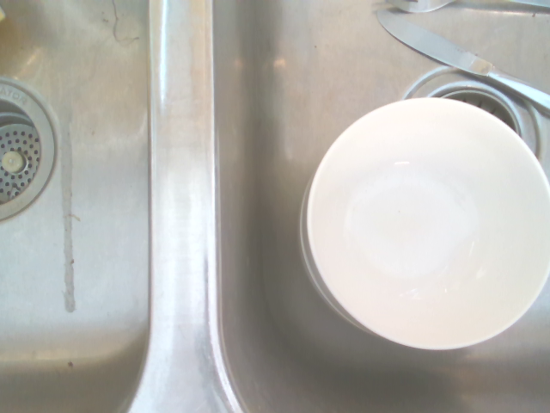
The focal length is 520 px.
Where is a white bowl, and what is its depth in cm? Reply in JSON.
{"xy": [428, 221], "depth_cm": 35.0}
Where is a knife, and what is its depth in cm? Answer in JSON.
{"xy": [464, 59], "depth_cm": 41.7}
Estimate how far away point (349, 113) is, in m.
0.42
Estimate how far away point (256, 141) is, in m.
0.41
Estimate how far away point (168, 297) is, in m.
0.21
